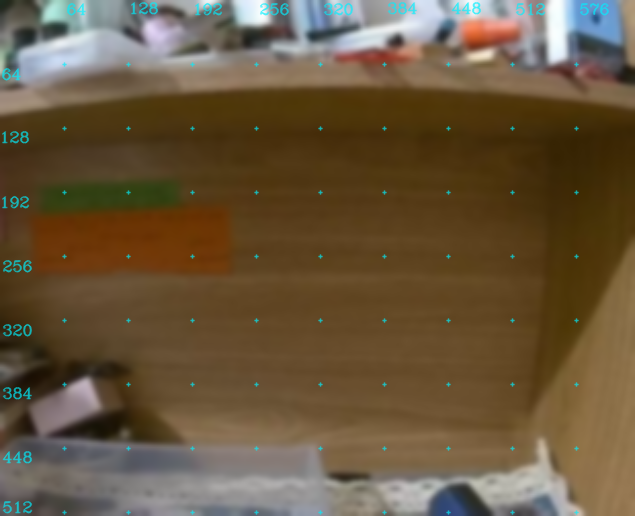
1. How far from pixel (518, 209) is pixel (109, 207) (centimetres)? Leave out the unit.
39.4
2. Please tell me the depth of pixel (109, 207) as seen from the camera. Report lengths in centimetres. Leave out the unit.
48.9
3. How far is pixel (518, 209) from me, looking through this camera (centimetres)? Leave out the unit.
50.3
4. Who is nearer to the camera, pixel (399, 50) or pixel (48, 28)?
pixel (399, 50)
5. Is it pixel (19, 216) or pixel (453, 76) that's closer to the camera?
pixel (453, 76)
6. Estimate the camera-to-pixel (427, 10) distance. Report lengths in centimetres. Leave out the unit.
50.0
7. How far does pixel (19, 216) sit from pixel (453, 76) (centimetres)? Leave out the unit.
42.8
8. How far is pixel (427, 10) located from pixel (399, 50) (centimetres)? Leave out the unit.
26.2
